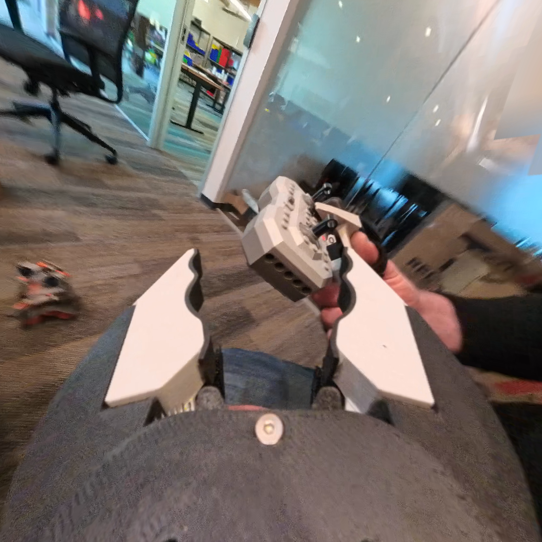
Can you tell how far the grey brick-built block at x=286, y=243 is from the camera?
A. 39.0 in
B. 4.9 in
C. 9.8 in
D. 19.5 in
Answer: B. 4.9 in
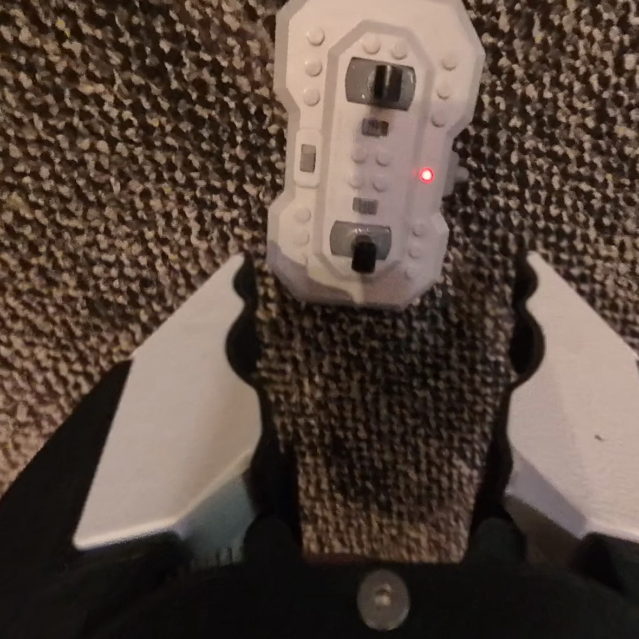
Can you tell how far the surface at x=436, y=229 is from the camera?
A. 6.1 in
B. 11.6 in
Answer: A. 6.1 in
